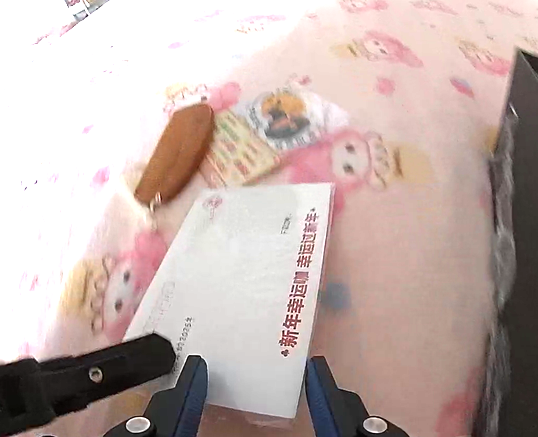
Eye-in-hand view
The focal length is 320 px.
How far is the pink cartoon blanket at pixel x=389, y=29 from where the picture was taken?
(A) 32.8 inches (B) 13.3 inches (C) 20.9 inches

B

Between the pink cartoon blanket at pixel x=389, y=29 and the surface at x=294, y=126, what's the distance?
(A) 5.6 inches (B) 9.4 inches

B

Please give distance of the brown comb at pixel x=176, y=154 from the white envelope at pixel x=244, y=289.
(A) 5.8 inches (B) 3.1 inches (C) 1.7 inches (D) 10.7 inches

A

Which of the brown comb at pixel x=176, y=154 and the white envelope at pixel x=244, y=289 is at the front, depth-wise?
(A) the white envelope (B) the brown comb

A

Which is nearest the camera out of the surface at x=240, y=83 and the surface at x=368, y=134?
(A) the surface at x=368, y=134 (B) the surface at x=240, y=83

A

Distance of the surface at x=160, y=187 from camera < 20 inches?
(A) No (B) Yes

B

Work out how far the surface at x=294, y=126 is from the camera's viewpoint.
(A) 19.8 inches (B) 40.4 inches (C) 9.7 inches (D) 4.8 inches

C

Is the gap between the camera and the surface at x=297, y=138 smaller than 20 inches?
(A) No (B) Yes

B

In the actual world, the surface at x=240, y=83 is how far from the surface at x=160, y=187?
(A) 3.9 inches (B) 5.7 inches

B

